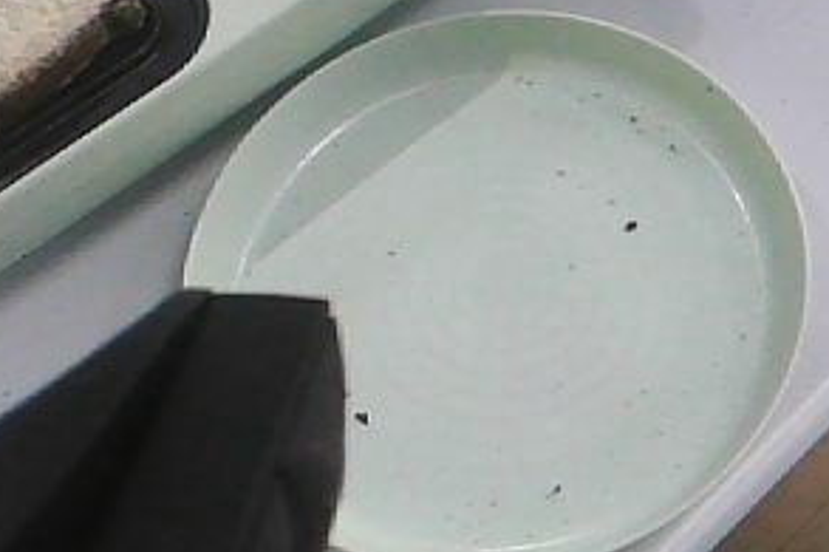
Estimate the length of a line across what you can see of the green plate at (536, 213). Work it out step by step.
Actual span ≈ 17.9 cm
Edges: (380, 37), (654, 526)
Span in pixels = √((654 − 380)² + (526 − 37)²) = 561 px
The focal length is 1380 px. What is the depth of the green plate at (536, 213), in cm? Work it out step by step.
Depth = focal length × actual span / span in pixels = 1380 × 17.9 / 561 = 44.0 cm
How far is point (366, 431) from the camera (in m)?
0.40
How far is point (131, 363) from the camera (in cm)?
9.7
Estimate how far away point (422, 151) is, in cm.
45.2
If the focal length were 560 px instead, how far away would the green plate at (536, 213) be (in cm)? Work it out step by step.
Depth = focal length × actual span / span in pixels = 560 × 17.9 / 561 = 17.9 cm
